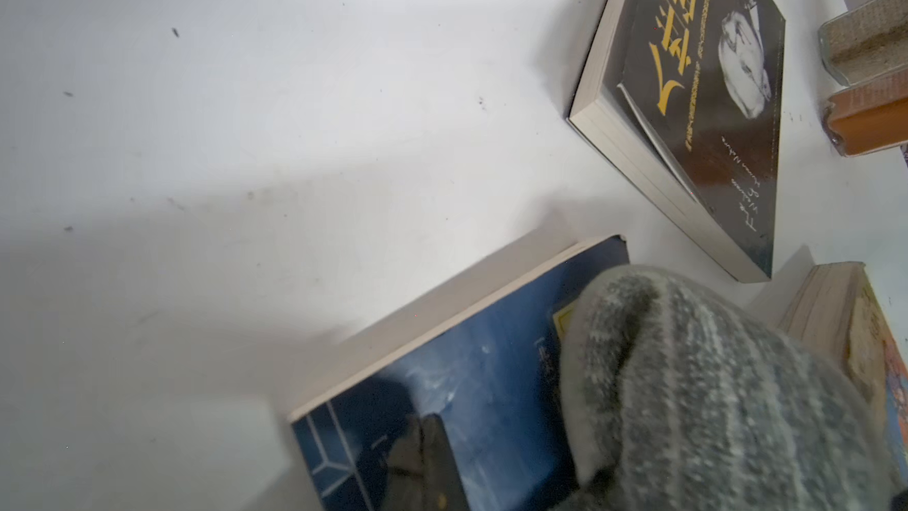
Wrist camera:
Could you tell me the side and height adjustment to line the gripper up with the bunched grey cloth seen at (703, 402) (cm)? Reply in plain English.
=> Needs 7.2cm to the right and 1.3cm up to point at the bunched grey cloth seen at (703, 402).
